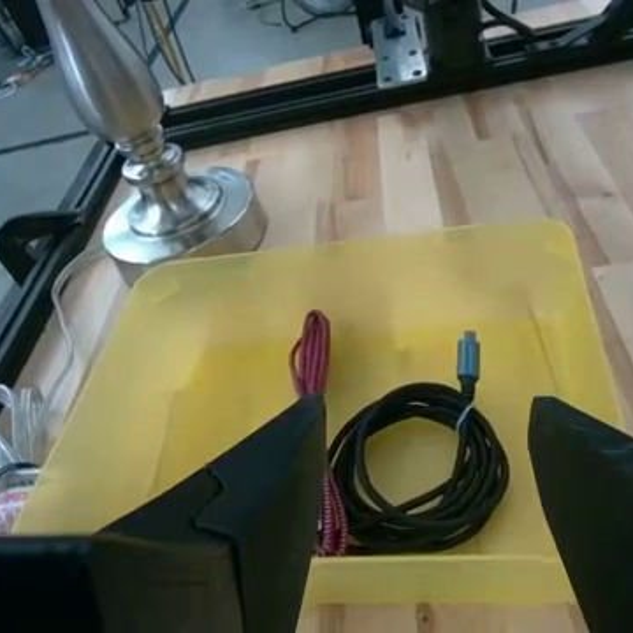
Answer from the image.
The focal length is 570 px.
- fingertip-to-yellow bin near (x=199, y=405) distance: 30 cm.
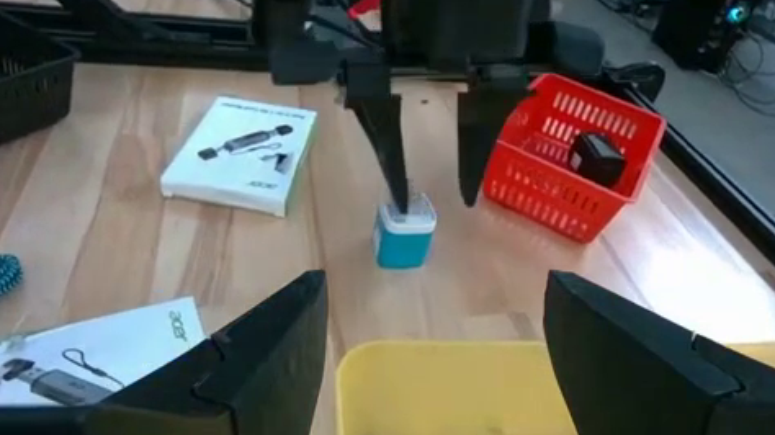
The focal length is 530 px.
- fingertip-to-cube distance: 21 cm.
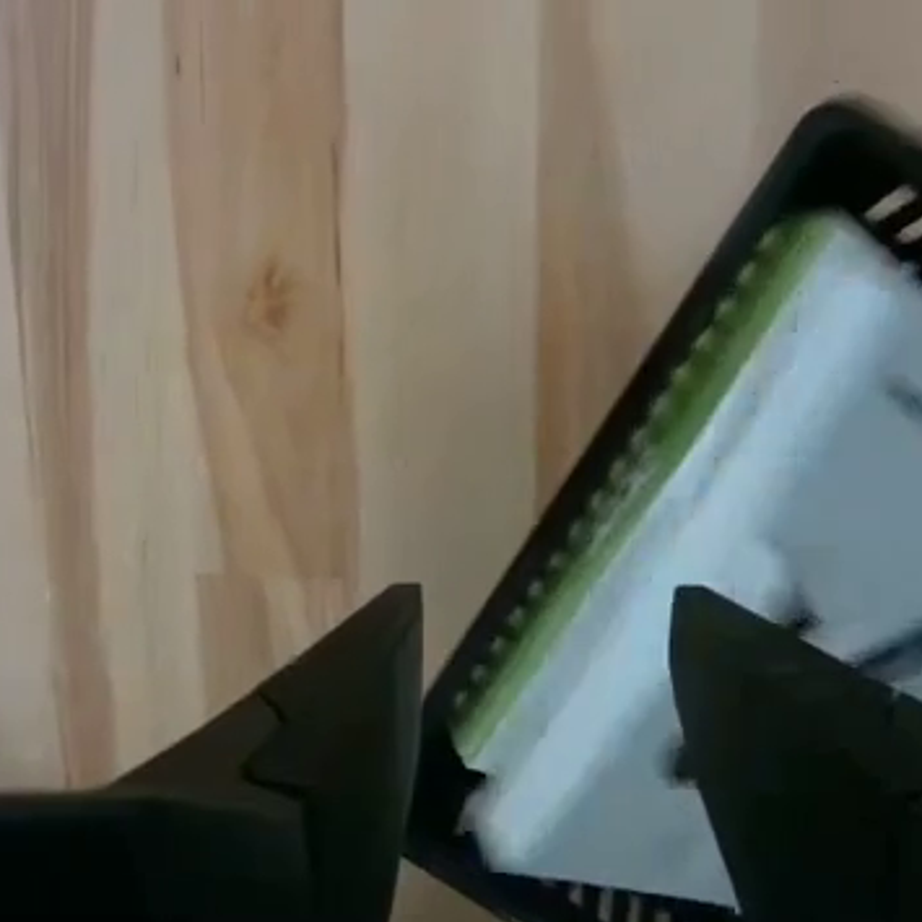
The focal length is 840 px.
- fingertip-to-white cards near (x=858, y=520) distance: 10 cm.
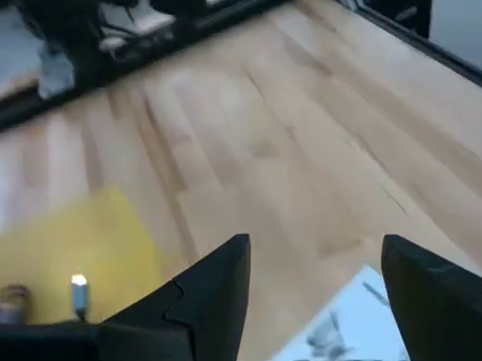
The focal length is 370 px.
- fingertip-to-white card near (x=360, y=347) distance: 16 cm.
